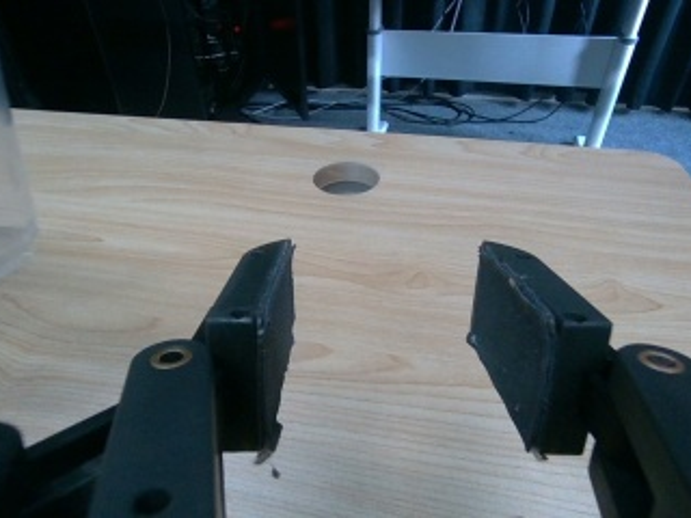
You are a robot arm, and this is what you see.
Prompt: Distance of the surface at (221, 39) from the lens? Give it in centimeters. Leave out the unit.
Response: 176.4

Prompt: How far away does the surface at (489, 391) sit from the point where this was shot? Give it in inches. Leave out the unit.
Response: 8.2

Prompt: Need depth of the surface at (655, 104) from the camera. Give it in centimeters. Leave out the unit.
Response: 192.3

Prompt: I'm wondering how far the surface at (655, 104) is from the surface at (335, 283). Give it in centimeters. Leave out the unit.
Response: 218.8

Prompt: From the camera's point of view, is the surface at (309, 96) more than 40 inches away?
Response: Yes.

